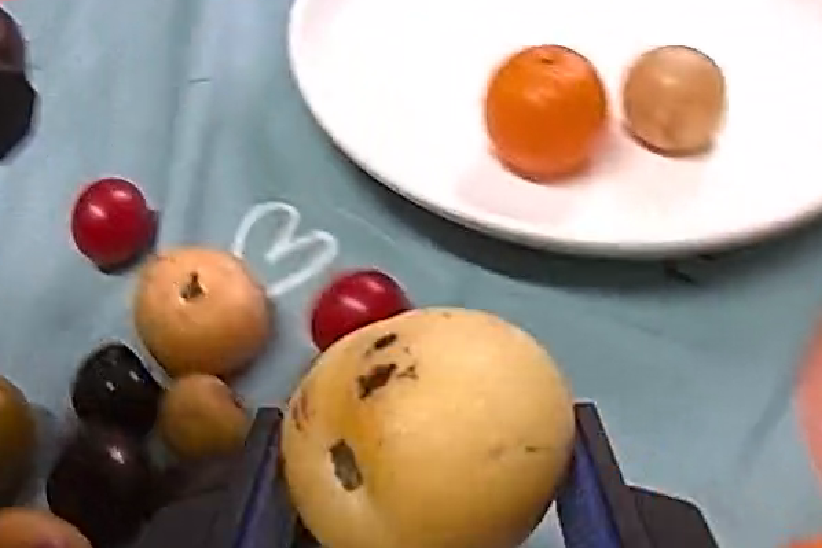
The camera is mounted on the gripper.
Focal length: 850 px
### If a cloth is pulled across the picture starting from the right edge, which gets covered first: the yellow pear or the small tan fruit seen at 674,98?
the small tan fruit

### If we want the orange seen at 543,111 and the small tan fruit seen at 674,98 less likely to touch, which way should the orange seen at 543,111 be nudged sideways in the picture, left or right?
left

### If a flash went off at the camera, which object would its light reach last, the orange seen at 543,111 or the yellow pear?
the orange

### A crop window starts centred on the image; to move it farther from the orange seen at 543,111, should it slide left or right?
left

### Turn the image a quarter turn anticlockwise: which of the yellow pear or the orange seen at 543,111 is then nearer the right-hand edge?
the yellow pear

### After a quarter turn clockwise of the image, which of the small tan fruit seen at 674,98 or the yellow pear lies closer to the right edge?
the small tan fruit

